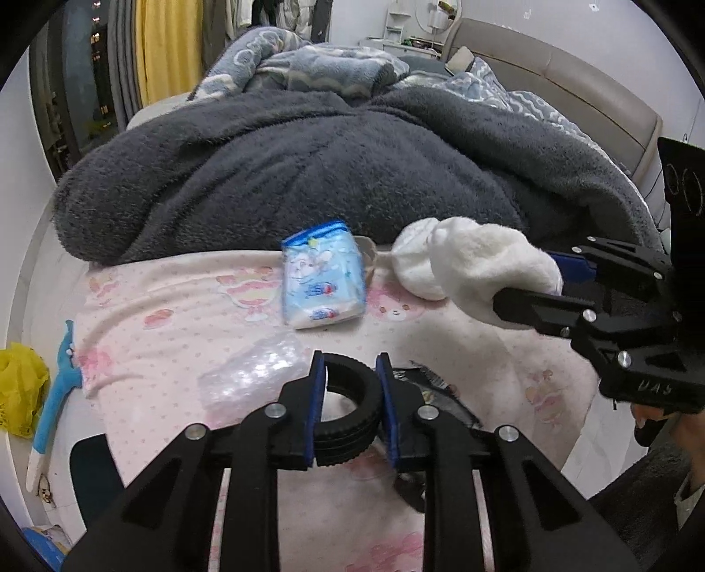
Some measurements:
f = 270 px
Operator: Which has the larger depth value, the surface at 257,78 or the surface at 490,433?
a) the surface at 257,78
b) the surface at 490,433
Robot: a
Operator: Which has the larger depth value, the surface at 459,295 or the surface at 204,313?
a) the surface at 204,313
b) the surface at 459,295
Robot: a
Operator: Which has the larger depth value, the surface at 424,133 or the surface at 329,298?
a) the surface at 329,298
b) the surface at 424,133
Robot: b
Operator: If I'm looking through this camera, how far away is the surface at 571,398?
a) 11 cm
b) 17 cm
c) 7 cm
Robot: b
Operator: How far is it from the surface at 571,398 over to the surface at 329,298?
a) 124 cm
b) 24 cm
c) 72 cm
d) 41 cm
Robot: b
